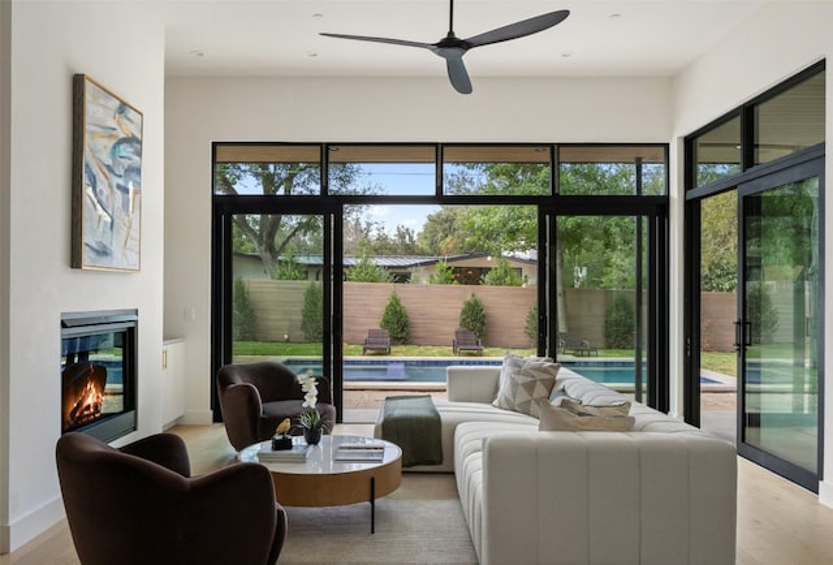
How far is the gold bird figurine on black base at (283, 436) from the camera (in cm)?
388.3
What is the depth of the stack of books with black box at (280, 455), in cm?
367.8
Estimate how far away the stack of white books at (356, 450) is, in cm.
387.1
